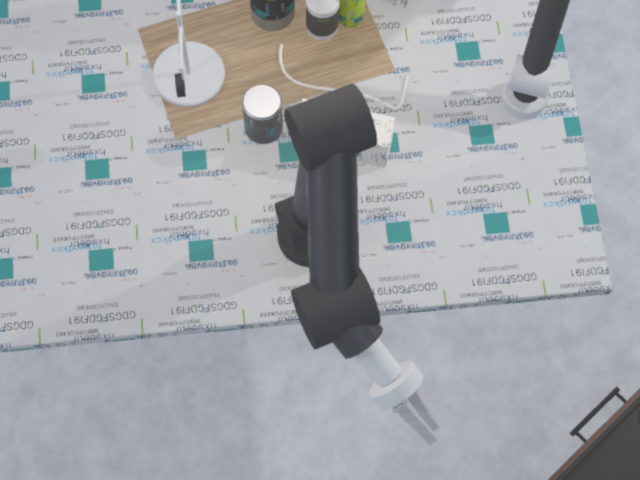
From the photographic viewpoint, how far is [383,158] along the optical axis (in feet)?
7.882

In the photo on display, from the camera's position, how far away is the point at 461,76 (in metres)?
2.511

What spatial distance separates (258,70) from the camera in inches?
98.81

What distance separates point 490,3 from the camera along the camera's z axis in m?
2.572

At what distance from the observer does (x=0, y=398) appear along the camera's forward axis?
10.017 feet

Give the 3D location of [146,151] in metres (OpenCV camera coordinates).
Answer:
(-0.330, -0.168, 2.445)

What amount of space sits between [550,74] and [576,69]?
1.062 m

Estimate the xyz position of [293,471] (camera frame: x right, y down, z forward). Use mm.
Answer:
(-62, 539, 2997)

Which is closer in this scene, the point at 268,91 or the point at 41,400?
the point at 268,91

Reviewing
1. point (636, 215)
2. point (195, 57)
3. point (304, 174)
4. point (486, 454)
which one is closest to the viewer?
point (304, 174)

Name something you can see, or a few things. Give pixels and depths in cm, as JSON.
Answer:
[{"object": "can", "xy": [262, 114], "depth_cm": 235.2}]

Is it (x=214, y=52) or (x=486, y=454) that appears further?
(x=486, y=454)

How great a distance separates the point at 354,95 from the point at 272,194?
2.107 feet

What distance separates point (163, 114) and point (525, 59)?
69.3 centimetres

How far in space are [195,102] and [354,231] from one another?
0.724 meters

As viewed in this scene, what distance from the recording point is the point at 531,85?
7.809ft

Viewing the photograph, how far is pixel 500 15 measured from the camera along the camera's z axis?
8.407 feet

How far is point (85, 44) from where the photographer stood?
2529 millimetres
